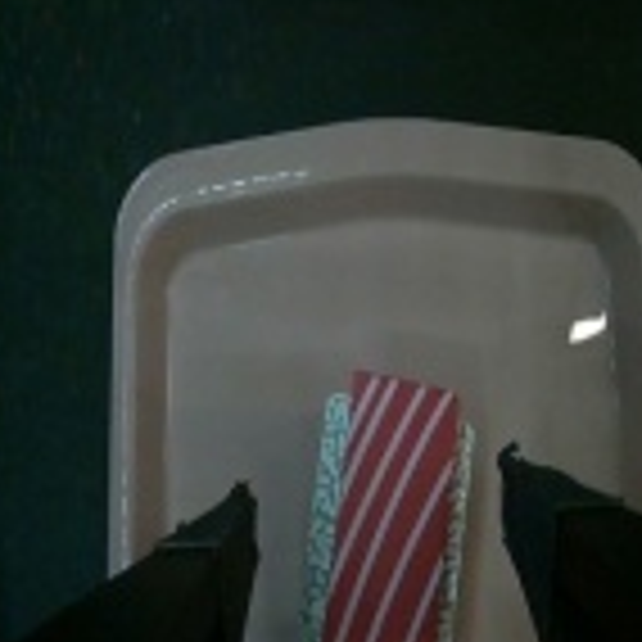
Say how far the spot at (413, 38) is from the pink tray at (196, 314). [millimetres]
about 79 mm
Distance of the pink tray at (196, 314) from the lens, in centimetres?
about 18.3 cm
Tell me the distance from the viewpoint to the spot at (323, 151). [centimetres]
about 18.1 cm
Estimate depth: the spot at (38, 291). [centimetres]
about 18.7 cm
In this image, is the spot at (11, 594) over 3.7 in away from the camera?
yes
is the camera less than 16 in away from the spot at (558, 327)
yes
